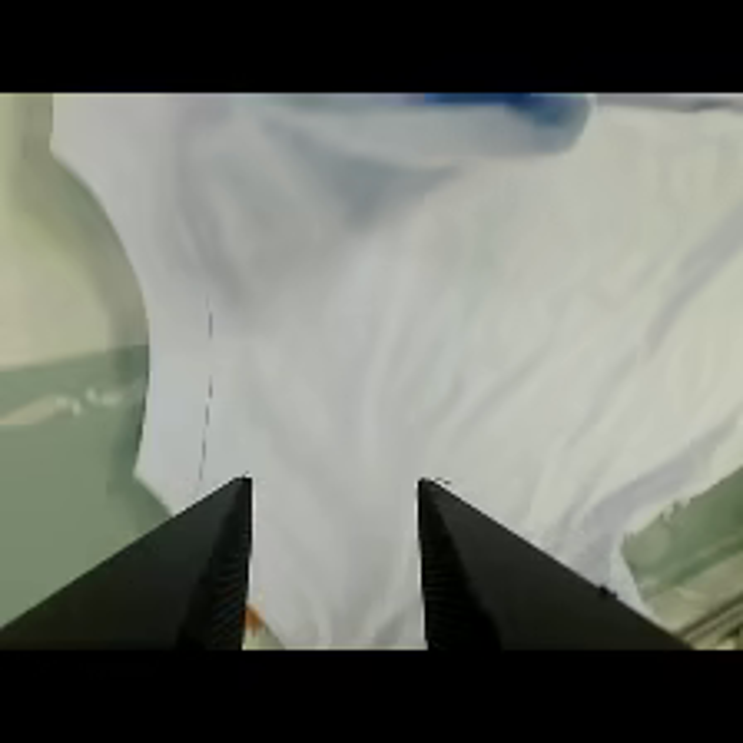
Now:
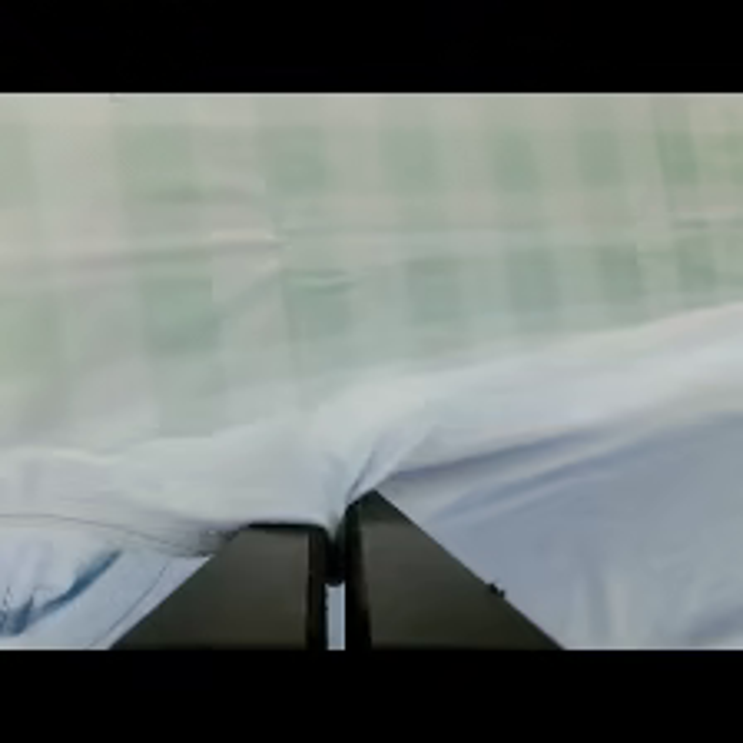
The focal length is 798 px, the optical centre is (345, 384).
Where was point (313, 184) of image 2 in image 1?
out of view
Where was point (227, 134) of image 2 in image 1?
out of view
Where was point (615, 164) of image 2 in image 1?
out of view
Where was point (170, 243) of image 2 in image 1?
out of view
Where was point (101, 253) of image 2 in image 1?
out of view
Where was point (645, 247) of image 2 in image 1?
out of view
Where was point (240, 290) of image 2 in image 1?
out of view
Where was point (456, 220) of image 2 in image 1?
out of view
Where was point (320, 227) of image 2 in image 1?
out of view
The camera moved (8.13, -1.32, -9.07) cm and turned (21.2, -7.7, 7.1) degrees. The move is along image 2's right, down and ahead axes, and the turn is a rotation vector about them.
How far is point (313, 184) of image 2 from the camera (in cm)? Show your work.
Match in image 1: out of view, so can't triangulate
Depth by eye ≈ 44.1 cm
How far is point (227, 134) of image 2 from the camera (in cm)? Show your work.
Match in image 1: out of view, so can't triangulate
Depth by eye ≈ 42.0 cm
